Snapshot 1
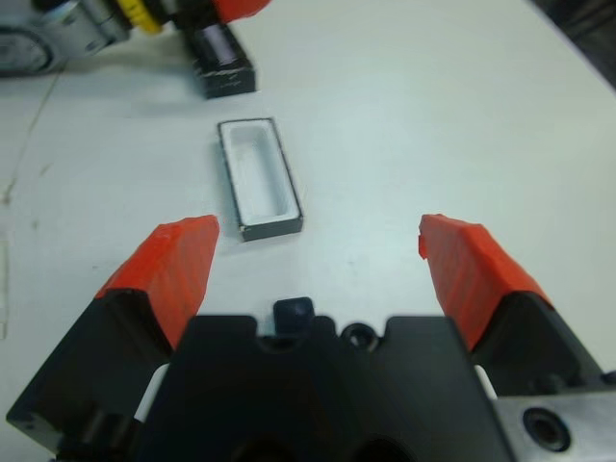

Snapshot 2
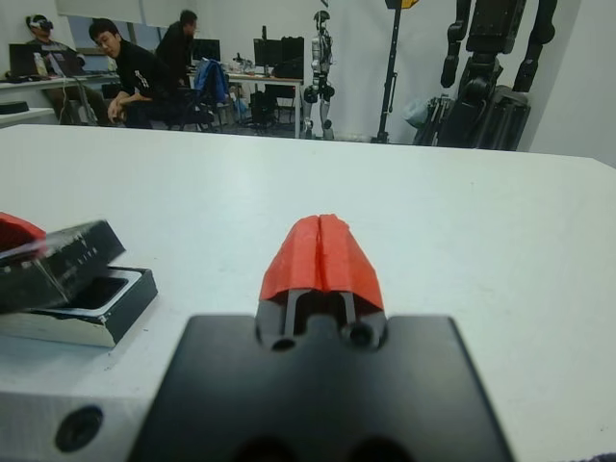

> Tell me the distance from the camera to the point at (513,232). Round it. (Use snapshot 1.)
11 in.
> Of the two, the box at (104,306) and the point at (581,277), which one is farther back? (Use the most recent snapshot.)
The point at (581,277).
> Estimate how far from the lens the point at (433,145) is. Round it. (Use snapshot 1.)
12 in.
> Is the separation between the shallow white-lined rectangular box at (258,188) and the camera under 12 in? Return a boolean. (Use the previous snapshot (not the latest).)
True
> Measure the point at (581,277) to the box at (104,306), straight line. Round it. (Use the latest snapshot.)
14 in.
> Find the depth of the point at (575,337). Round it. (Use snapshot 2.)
7 in.
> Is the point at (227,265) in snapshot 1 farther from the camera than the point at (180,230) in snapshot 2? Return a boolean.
False
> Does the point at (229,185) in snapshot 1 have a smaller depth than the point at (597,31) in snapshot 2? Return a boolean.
True
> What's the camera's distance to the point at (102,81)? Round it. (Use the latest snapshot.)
100 in.
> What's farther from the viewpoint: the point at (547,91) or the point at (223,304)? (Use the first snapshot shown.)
The point at (547,91).
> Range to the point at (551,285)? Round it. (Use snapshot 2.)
9 in.
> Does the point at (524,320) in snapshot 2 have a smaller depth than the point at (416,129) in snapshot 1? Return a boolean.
True
